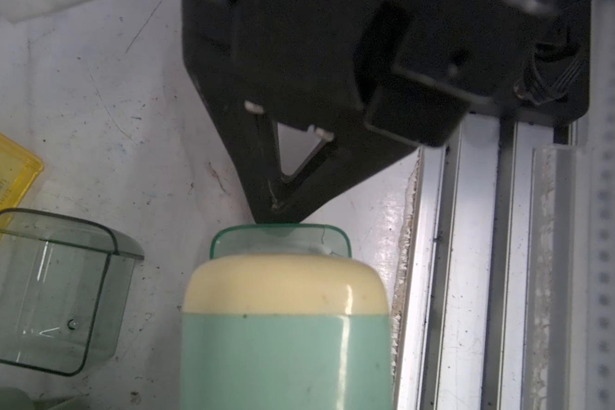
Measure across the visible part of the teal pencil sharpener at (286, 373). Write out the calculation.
Actual size ≈ 5.0 cm
Edge pixels: (180, 373), (391, 373)
Size in the image = 391 - 180 = 211 px
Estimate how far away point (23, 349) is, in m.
0.142
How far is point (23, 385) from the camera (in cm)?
14.0
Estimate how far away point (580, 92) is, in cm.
15.8
